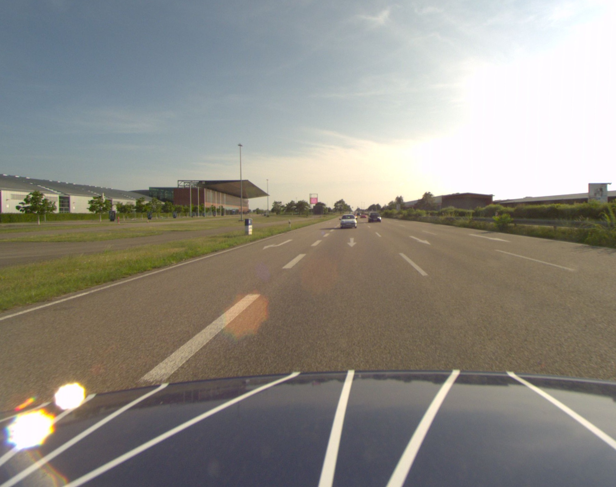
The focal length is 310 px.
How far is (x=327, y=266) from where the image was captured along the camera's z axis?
976 centimetres

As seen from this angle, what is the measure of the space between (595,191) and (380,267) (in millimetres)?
62317

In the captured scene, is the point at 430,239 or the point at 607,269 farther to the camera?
the point at 430,239

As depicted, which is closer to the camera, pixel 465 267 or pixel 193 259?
pixel 465 267

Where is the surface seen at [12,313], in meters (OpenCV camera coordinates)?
(-5.23, 1.21, 6.58)

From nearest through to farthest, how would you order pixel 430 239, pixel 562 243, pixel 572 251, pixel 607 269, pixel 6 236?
pixel 607 269
pixel 572 251
pixel 562 243
pixel 430 239
pixel 6 236

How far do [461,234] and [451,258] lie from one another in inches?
381

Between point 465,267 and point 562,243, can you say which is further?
point 562,243

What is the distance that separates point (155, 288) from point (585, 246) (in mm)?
14522

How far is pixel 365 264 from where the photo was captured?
32.1 ft

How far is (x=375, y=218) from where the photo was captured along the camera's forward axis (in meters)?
47.0

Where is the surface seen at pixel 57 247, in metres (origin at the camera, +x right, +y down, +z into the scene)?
(-18.40, 0.10, 26.37)

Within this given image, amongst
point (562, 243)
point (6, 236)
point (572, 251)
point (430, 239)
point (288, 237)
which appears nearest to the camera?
point (572, 251)

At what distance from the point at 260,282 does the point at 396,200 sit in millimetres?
67061

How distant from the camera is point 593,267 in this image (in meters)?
7.30

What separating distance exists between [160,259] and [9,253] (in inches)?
651

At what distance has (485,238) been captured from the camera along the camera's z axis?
1540cm

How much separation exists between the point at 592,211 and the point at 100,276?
51782mm

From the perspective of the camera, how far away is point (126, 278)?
946 centimetres

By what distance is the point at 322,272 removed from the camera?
8.95m

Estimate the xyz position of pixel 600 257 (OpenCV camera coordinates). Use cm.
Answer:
(918, 47, 859)

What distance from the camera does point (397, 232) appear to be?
882 inches

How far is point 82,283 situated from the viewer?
8838 mm
